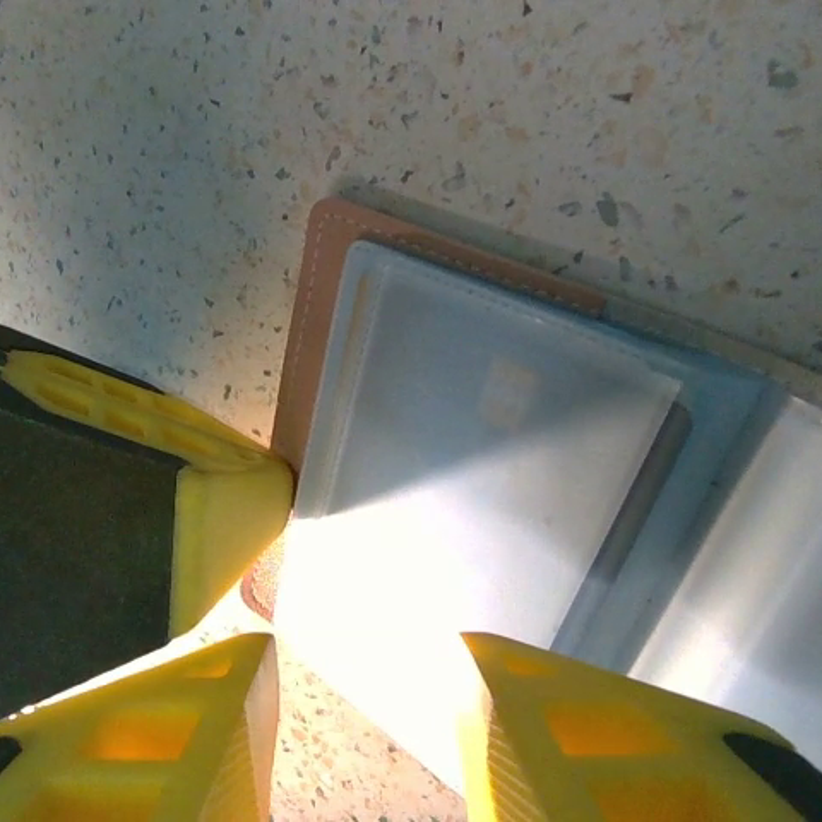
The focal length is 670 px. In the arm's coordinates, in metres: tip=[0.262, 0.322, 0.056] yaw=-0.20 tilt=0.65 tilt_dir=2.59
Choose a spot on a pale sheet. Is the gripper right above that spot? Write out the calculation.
Pale sheet: pixel (490, 446)
Going straight down, the gripper lands at: (475, 572)
Gap right in the picture ≈ 0.003 m
Gap up in the picture ≈ 0.024 m
Picture right, in the arm's axes = (cos(yaw), sin(yaw)) = (cos(-0.20), sin(-0.20)) = (0.980, -0.199)
Picture up, in the arm's axes = (-sin(yaw), cos(yaw)) = (0.199, 0.980)
Move = gap right × picture right + gap up × picture up = 0.003 × (0.980, -0.199) + 0.024 × (0.199, 0.980) = (0.008, 0.023) m
Target = tip + move = (0.262, 0.322) + (0.008, 0.023) = (0.270, 0.345) m
Distance to move = √(0.008² + 0.023²) = 0.024 m
Lined up (within 0.02 m)? 0.024 ≥ 0.02, so no
